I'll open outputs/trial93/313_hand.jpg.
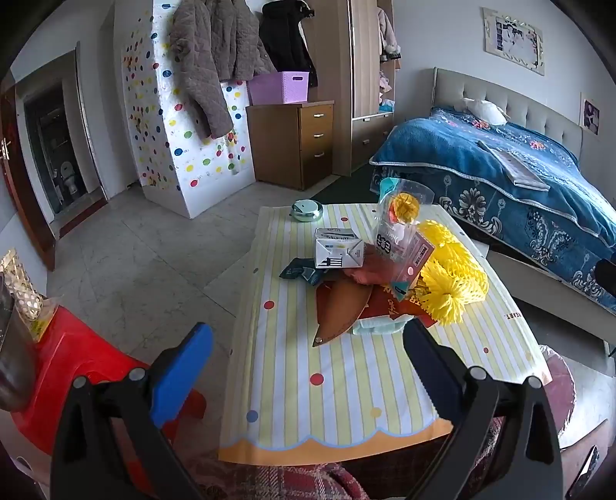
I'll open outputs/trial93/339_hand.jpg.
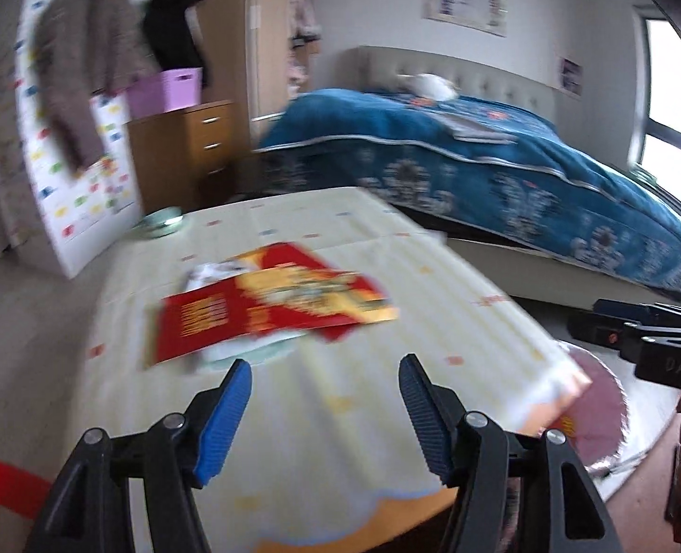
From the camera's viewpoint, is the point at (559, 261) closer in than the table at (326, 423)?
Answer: no
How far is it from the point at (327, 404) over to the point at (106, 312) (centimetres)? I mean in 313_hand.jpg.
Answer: About 116.1 centimetres.
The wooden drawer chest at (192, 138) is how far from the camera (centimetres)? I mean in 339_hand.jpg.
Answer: Approximately 113.0 centimetres.
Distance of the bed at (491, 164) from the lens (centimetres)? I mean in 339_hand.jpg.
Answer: About 53.8 centimetres.
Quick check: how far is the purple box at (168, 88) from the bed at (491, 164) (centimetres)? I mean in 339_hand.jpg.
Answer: That's roughly 136.6 centimetres.
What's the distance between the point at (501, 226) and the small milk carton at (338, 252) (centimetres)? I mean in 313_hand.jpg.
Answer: approx 59.1 centimetres
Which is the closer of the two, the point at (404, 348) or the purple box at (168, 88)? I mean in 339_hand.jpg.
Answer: The point at (404, 348) is closer to the camera.
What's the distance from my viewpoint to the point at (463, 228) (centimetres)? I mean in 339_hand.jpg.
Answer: Maybe 66.7 centimetres.
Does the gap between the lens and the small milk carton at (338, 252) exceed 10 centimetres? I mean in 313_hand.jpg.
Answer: yes
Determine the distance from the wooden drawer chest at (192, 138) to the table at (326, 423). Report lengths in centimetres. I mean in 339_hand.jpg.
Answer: Around 139.2 centimetres, point to point.
